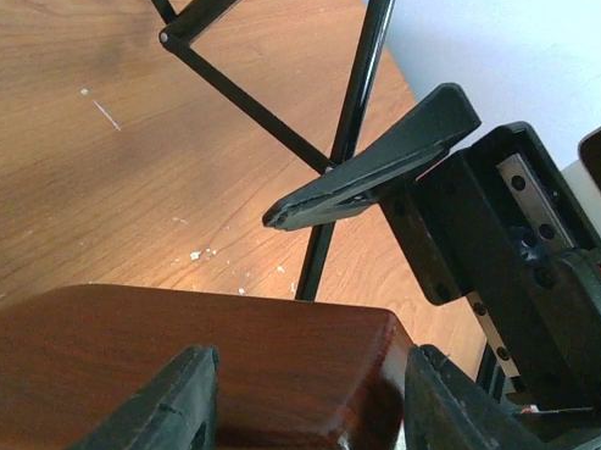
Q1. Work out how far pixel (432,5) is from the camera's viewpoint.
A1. 0.663 meters

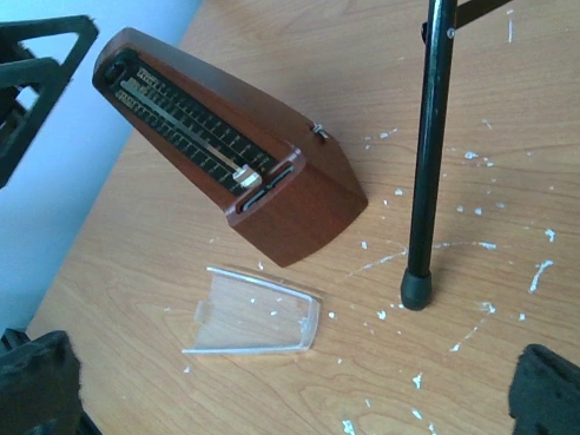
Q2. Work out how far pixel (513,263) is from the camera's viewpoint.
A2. 0.262 meters

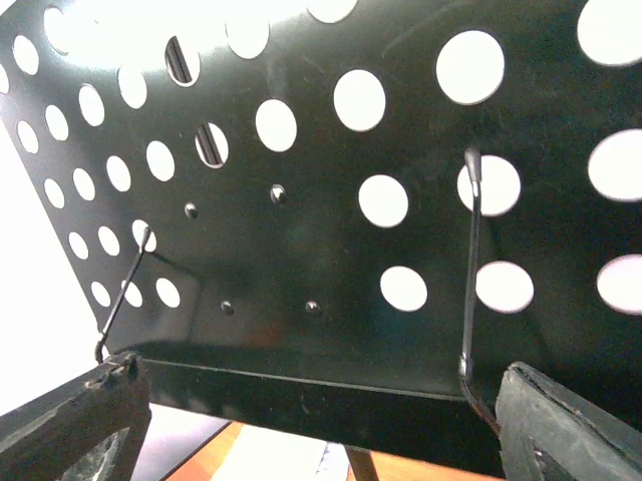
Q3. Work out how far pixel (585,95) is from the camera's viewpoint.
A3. 0.119 meters

